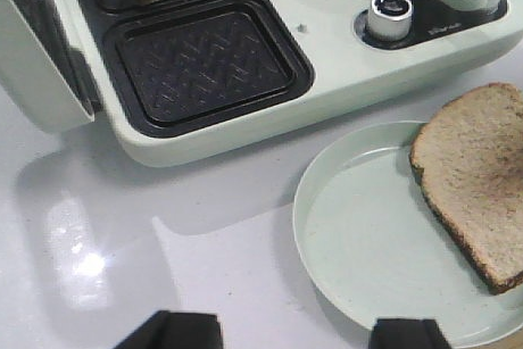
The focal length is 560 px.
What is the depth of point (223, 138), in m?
0.39
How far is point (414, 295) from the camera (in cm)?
37.7
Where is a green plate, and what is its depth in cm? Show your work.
Location: (380, 256)
Edge pixels: (320, 153), (494, 340)
Size in pixels = √((494 − 320)² + (340 − 153)²) = 255 px
Actual size ≈ 17.7 cm
Depth = focal length × actual size ÷ size in pixels = 560 × 17.7 ÷ 255 = 38.9 cm
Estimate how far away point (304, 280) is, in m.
0.39
